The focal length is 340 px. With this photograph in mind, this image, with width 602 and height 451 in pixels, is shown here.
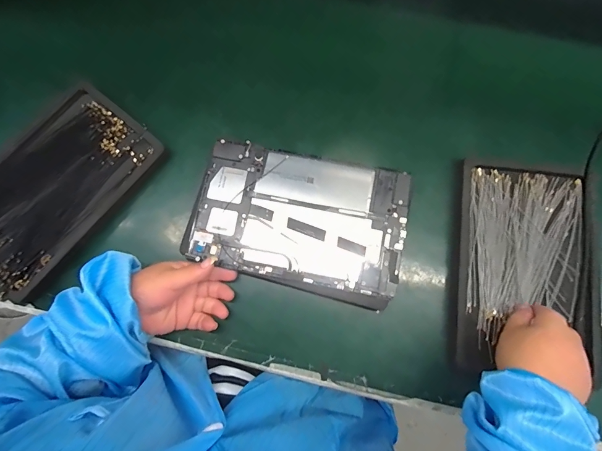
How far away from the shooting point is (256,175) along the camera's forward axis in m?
0.410

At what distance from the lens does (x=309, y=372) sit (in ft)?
1.290

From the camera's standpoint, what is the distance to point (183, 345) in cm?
40.4

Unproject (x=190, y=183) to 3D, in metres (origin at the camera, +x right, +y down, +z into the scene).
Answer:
(-0.150, -0.057, 0.466)

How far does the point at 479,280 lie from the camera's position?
15.56 inches

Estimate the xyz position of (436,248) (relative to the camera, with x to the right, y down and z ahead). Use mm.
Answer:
(163, 27, 414)

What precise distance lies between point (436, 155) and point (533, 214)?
130mm

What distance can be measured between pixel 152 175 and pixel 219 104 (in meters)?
0.129

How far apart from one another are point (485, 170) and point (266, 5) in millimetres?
394

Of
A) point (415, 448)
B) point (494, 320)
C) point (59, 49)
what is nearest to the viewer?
point (494, 320)

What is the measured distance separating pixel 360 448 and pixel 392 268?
196 millimetres

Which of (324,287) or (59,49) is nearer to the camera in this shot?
(324,287)

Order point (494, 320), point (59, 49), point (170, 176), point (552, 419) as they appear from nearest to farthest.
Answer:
point (552, 419)
point (494, 320)
point (170, 176)
point (59, 49)

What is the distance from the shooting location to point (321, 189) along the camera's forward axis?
40.7 centimetres

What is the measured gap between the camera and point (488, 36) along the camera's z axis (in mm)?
458

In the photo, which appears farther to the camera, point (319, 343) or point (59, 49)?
point (59, 49)

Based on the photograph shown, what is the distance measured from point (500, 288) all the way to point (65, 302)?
0.470 meters

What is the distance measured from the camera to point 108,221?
422 mm

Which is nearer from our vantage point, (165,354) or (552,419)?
(552,419)

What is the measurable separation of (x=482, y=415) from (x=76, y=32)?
729mm

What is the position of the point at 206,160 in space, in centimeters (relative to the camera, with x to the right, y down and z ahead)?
(-12.6, -8.7, 45.8)

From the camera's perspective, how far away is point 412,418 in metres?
1.024

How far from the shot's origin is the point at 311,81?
491 mm
